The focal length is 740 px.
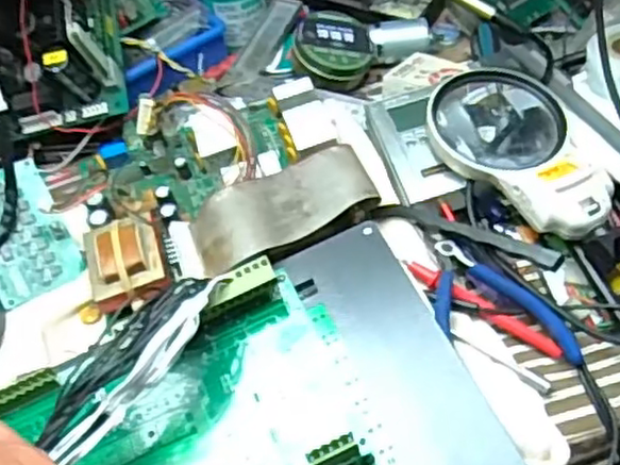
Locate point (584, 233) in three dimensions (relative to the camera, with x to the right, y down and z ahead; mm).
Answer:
(170, 1, 454)

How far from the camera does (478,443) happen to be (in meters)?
0.39

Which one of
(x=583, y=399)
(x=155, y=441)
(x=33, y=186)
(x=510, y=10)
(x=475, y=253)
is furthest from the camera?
(x=510, y=10)

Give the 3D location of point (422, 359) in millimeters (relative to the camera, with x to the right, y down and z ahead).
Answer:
(64, 72, 419)

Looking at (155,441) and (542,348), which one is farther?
(542,348)

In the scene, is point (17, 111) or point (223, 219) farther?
point (17, 111)

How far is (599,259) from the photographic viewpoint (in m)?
0.45

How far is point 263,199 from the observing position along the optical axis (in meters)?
0.47

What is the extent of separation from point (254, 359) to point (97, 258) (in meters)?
0.14

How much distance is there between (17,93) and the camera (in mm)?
563

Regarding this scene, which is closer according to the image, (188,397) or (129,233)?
(188,397)

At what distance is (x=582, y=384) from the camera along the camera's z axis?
434mm

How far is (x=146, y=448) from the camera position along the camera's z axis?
0.38 meters

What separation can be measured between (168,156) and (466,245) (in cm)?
22.9

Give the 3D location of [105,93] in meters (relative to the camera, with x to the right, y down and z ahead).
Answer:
(-0.155, -0.106, 0.565)

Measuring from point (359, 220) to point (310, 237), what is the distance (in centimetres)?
3.7

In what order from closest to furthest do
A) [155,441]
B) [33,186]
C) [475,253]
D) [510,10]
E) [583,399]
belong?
1. [155,441]
2. [583,399]
3. [475,253]
4. [33,186]
5. [510,10]

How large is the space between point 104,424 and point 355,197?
213 millimetres

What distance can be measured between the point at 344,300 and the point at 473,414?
3.94 inches

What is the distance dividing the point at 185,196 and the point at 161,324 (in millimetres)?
178

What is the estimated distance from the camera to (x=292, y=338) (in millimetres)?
401

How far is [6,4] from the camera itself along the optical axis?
54.5 cm

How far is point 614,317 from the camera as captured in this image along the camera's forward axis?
1.469 ft
